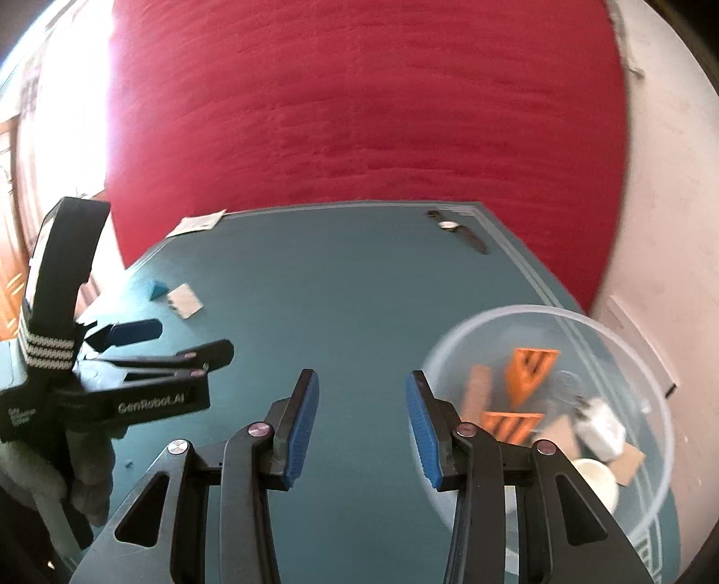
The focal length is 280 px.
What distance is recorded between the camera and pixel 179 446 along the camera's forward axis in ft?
0.208

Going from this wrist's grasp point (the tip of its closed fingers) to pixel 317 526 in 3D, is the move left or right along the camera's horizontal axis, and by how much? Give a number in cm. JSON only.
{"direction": "left", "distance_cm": 2.6}

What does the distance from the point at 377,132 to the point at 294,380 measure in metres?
0.555

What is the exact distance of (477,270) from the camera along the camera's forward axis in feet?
1.128

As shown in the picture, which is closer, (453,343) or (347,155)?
(453,343)

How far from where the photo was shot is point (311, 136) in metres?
0.551

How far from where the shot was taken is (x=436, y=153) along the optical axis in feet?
1.787

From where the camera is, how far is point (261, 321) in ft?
0.929

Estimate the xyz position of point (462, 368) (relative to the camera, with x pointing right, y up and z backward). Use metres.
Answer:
(0.077, -0.049, -0.195)

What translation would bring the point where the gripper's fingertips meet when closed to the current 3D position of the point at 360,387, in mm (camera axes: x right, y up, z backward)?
(-1, -29, -80)

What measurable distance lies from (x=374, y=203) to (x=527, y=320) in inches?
18.21

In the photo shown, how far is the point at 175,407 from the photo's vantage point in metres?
0.102

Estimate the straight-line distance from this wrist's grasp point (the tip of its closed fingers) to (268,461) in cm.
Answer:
6.9

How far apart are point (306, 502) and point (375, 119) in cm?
65.7

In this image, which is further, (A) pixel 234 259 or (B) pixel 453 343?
(A) pixel 234 259

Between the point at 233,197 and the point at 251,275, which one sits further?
the point at 233,197

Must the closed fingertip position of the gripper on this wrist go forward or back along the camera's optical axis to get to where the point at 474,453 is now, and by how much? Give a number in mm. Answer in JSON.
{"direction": "back", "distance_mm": 65}

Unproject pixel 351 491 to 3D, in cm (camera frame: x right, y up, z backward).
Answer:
(-0.5, -11.5, -14.2)

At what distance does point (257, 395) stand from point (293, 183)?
0.553 metres

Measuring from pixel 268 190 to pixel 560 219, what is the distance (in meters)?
0.768

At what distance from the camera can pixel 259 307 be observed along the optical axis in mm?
305

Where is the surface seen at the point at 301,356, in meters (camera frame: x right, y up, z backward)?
(-0.052, -0.046, -0.240)

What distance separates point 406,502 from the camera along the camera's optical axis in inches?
5.26

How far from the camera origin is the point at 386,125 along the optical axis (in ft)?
1.711

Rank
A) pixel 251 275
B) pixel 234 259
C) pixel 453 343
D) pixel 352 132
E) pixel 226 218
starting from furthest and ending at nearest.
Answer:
pixel 226 218, pixel 352 132, pixel 234 259, pixel 251 275, pixel 453 343

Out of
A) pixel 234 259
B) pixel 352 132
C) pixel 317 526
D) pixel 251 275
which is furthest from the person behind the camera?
pixel 352 132

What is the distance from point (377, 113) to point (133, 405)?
64.3 centimetres
